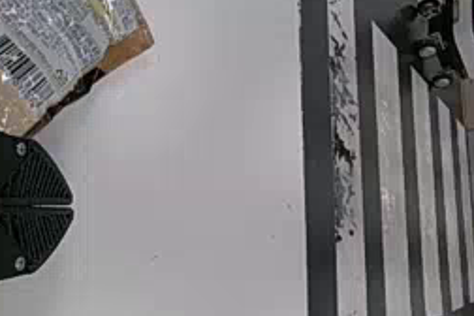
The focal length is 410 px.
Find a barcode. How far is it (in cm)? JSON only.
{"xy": [23, 76], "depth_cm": 22.2}
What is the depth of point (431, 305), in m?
3.478
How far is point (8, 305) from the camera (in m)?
0.209
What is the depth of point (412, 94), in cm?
358.6
